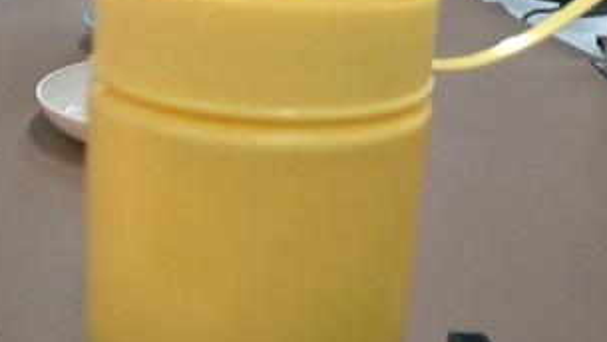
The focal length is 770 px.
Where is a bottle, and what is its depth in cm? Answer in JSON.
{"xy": [261, 64], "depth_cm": 11.8}
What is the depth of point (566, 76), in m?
0.77
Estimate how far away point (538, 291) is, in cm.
35.3
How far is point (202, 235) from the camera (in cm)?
12.5
